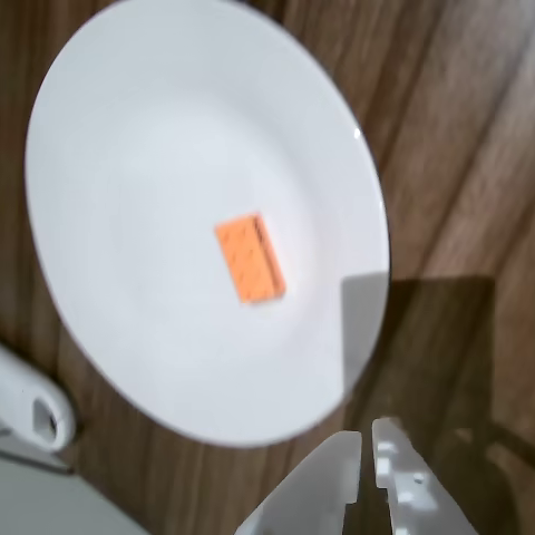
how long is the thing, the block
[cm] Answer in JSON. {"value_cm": 4}
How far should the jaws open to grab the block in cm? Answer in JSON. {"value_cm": 2}
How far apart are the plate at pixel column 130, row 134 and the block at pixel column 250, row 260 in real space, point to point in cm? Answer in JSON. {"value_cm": 9}
